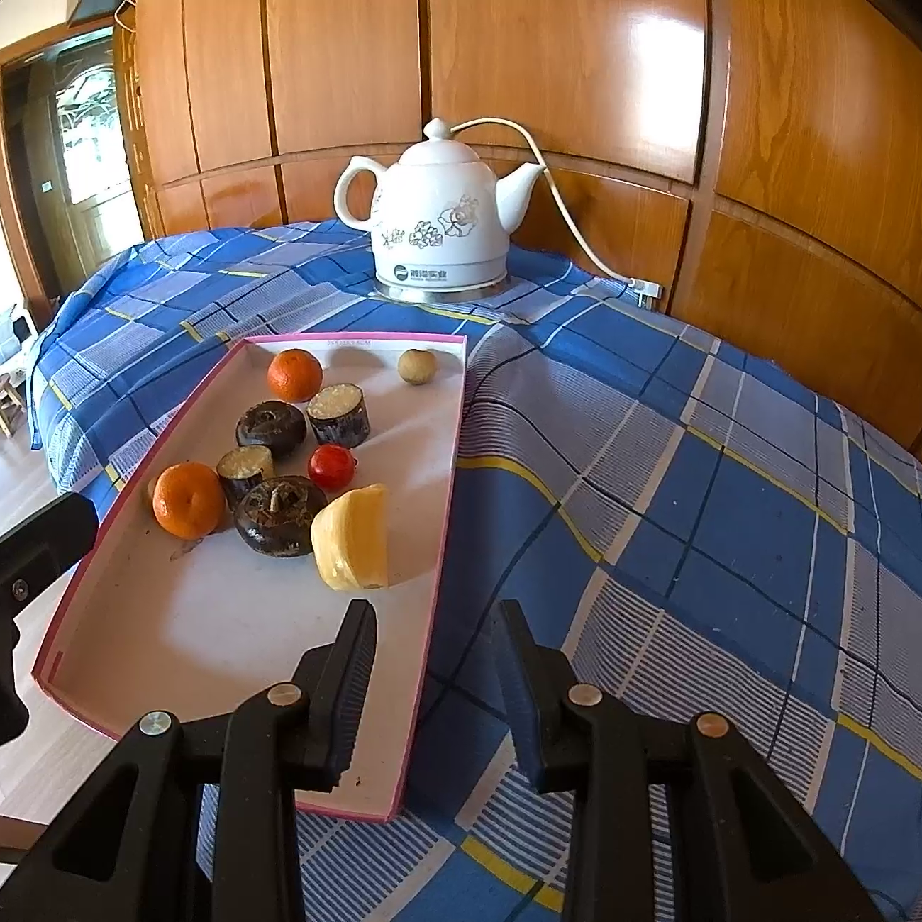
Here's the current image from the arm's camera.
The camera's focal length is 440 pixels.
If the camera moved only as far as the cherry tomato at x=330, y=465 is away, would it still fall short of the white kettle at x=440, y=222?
Yes.
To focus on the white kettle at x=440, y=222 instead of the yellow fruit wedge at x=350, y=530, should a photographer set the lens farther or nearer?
Farther.
